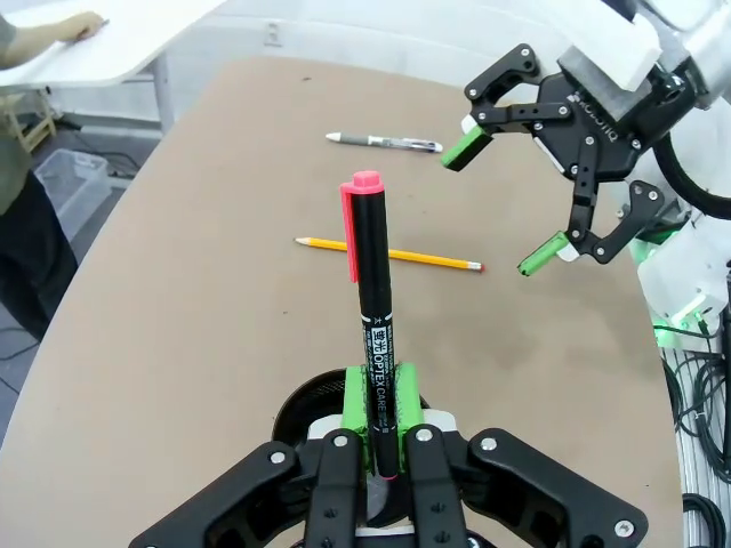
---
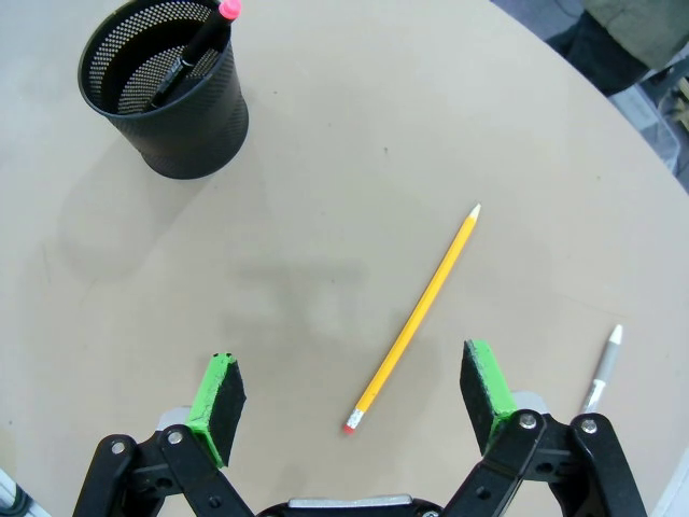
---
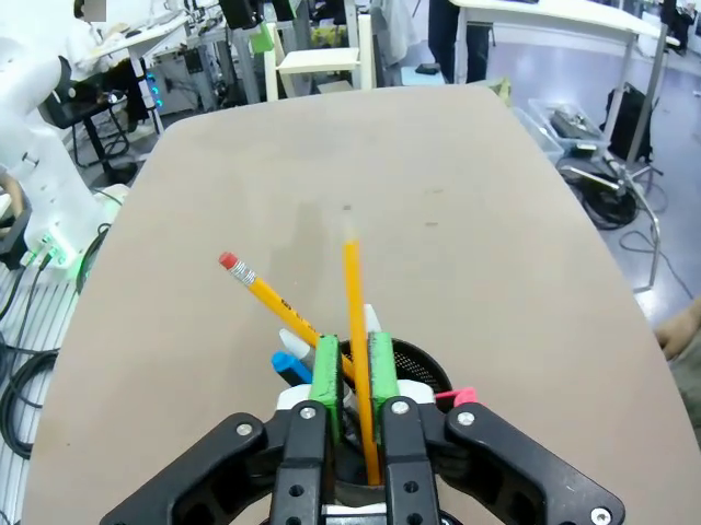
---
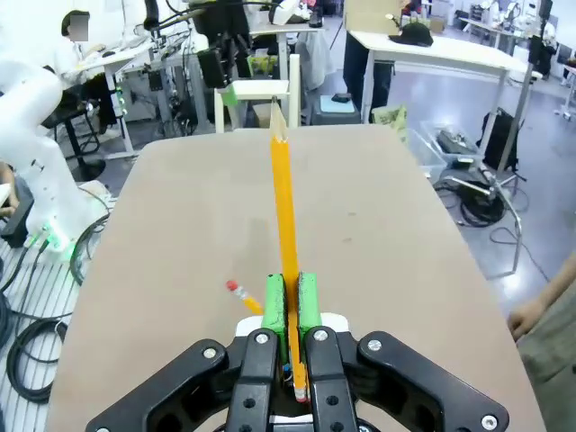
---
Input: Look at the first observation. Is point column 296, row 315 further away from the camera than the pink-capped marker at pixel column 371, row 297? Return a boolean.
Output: True
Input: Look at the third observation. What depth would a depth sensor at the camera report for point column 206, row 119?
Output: Estimated at 64.0 cm.
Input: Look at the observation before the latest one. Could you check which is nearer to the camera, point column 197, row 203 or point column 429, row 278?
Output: I'd say point column 429, row 278.
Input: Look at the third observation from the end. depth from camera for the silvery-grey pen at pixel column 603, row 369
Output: Around 26.7 cm.
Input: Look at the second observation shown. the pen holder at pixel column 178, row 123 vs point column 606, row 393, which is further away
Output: Point column 606, row 393 is further away.
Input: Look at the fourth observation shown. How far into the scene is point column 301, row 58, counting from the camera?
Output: It's roughly 277.4 cm from the lens.
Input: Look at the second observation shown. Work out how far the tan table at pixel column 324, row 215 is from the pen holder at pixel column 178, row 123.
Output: Roughly 11.4 cm.
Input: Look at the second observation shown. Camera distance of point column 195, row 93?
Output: It's 15.1 cm away.
